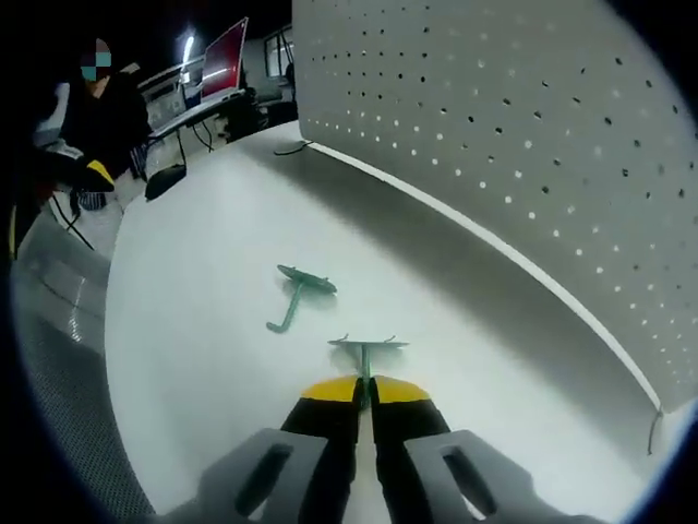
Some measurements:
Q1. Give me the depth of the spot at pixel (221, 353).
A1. ~126 mm

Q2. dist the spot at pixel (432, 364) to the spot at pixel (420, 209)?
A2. ~155 mm

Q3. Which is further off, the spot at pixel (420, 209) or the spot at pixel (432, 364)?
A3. the spot at pixel (420, 209)

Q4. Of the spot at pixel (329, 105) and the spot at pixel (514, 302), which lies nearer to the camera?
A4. the spot at pixel (514, 302)

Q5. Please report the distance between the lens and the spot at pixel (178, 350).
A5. ~122 mm

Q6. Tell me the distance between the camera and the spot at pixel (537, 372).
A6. ~114 mm

